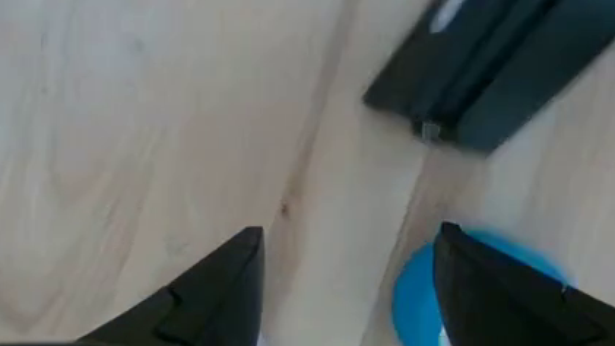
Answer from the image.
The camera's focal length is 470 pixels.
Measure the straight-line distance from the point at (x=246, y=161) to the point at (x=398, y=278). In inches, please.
Somewhere around 2.8 inches.
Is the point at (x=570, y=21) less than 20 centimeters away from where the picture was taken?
yes
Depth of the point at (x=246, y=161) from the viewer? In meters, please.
The depth is 0.163 meters.
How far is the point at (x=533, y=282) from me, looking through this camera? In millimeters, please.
Around 77 millimeters.
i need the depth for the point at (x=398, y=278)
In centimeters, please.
The depth is 17.9 centimeters.
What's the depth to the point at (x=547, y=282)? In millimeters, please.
I'd say 77 millimeters.
